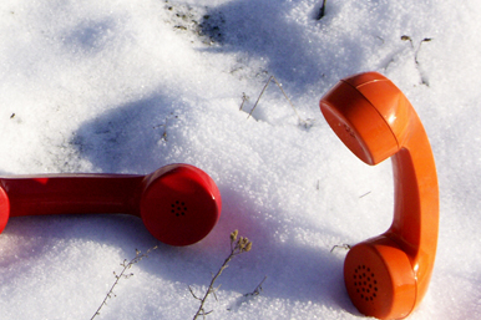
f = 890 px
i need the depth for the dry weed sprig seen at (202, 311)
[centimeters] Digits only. 66.1
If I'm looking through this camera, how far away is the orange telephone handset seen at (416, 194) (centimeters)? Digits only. 64.8
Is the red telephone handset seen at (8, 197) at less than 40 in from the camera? Yes
